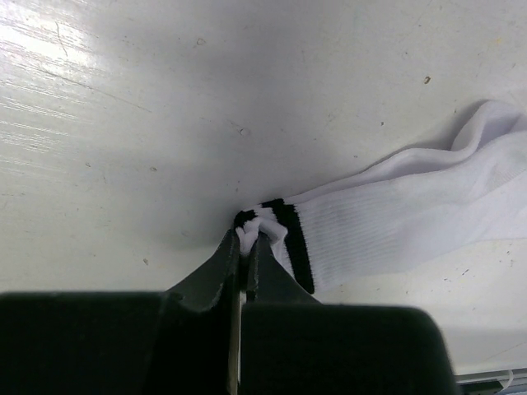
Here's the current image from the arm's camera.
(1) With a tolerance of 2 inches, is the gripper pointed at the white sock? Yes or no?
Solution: No
